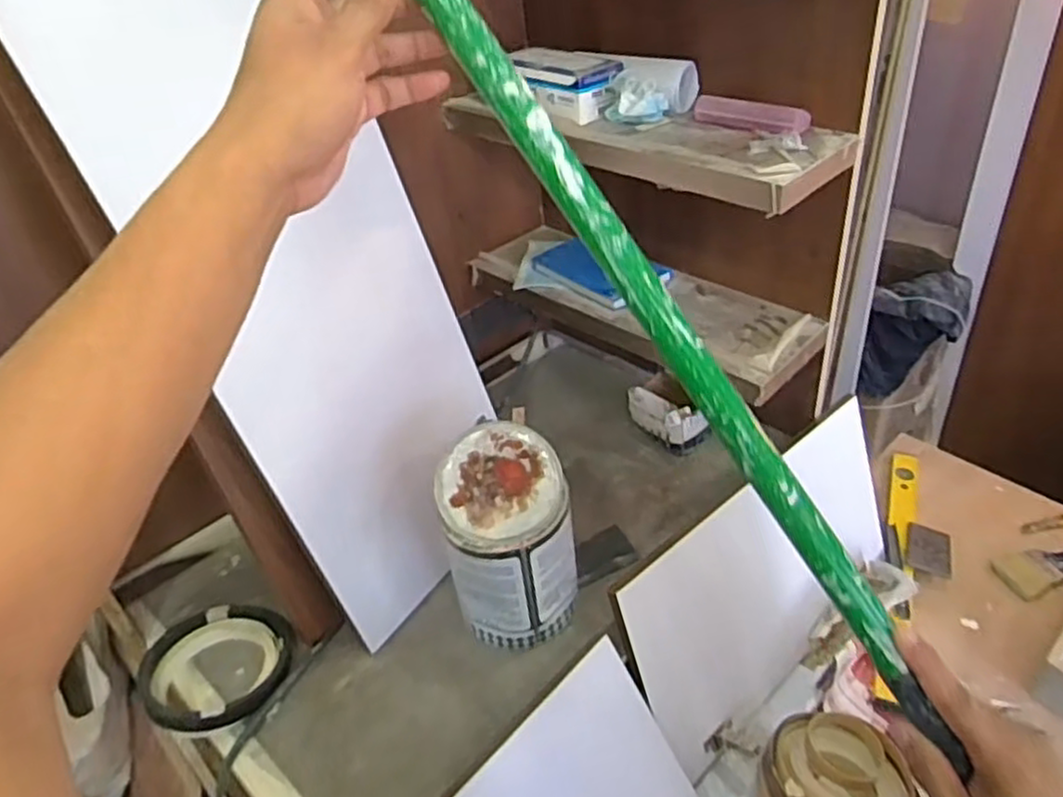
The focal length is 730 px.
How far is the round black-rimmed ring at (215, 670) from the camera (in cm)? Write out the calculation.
Edges: (138, 669), (290, 669)
Actual size: about 19.7 cm
Size in pixels = 290 - 138 = 152 px
Distance = focal length * actual size / size in pixels = 730 * 19.7 / 152 = 94.6 cm
